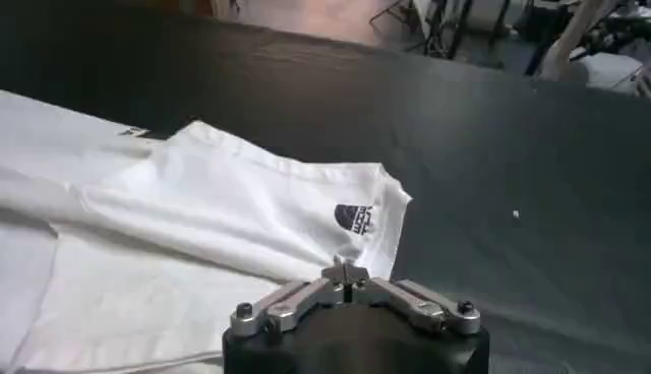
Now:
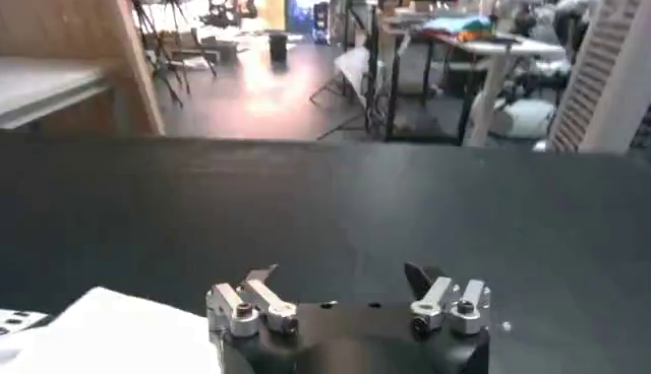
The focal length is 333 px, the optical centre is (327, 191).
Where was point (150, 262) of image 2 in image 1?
[222, 120]
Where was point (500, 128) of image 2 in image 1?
[572, 80]
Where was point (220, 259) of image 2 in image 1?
[280, 128]
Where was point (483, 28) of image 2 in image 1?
out of view
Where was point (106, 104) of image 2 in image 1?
out of view
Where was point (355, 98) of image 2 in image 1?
[418, 27]
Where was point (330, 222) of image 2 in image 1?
[380, 116]
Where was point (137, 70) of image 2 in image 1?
out of view
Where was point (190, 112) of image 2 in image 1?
[247, 16]
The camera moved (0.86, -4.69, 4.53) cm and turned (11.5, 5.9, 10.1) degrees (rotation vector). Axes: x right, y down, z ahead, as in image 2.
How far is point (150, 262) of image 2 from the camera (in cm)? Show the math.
In image 1: (222, 120)
Lens distortion: small
Without the rotation = (222, 120) rotated by (-11.5, -5.9, -10.1) degrees = (180, 209)
Parallax in y = 209 - 262 = -53 px
Pixels from centre = 209 - 191 = 18 px
Depth = (focal length * move down - pixels from centre * move ahead) / parallax = (333 * (-4.69) - 18 * 4.53) / (-53) = (-1561.77 - 81.54) / (-53) = -1643.31 / (-53) = 31.0 cm
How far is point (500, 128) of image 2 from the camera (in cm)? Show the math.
In image 1: (572, 80)
Lens distortion: small
Without the rotation = (572, 80) rotated by (-11.5, -5.9, -10.1) degrees = (497, 121)
Parallax in y = 121 - 128 = -7 px, too small to triangulate
Estimated depth ~ 263.8 cm
